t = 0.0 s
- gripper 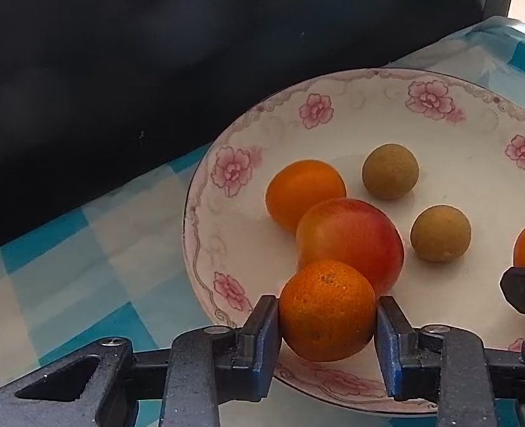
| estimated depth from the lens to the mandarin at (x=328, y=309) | 12.9 centimeters. |
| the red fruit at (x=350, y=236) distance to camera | 15.7 centimeters. |
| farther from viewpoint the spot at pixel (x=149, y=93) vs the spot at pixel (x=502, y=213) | The spot at pixel (x=149, y=93). |
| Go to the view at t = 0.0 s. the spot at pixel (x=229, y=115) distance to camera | 25.9 centimeters. |
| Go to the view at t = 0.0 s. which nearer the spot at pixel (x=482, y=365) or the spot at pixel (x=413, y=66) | The spot at pixel (x=482, y=365). |
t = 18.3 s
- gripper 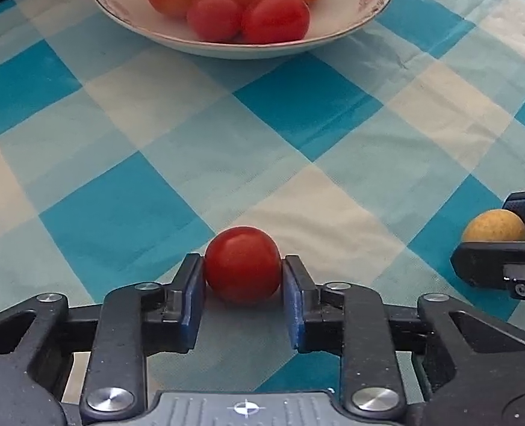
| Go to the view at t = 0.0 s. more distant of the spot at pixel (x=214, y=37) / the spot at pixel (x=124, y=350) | The spot at pixel (x=214, y=37). |
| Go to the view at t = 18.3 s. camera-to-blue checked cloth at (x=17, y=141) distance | 18.7 centimeters. |
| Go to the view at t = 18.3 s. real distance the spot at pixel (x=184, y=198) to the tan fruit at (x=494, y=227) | 12.2 centimeters. |
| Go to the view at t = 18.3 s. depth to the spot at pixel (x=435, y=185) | 19.0 centimeters. |
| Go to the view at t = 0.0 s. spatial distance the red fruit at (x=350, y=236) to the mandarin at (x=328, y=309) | 3.5 centimeters. |
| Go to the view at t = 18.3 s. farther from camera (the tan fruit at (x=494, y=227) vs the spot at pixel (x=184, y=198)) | The spot at pixel (x=184, y=198). |
